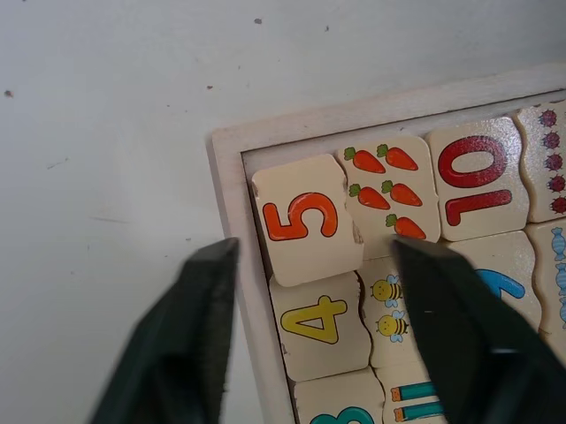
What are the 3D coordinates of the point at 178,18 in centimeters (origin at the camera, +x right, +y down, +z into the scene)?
(-3.3, -6.1, 10.8)

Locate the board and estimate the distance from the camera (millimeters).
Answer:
(232, 230), 112 millimeters

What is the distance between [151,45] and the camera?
4.28 inches

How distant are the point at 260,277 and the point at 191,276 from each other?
44mm

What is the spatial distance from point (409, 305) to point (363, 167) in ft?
0.143

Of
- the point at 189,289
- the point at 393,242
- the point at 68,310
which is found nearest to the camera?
the point at 189,289

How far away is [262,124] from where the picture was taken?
0.360ft

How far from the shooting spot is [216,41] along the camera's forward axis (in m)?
0.109

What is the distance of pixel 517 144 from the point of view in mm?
107

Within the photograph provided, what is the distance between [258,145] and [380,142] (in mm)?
38

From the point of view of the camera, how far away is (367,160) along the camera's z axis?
10.7 cm

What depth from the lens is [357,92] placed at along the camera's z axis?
0.358ft

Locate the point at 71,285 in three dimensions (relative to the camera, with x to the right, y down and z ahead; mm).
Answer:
(-70, 25, 115)

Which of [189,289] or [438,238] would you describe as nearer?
[189,289]

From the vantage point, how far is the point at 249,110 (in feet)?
0.361

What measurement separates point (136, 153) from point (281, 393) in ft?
0.299

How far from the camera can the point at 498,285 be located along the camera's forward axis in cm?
10.9

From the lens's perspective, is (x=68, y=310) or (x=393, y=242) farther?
(x=68, y=310)
